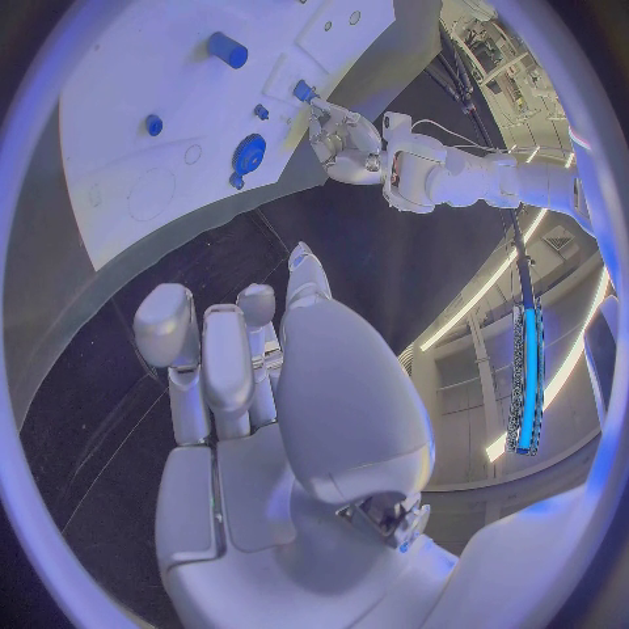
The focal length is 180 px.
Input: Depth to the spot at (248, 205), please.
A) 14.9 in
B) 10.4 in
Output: A)
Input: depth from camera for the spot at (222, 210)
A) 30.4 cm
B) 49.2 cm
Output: A)
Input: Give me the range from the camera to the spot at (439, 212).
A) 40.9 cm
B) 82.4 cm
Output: B)
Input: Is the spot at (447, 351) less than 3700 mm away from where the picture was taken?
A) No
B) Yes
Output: B)
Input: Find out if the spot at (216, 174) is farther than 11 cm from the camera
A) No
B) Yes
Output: B)
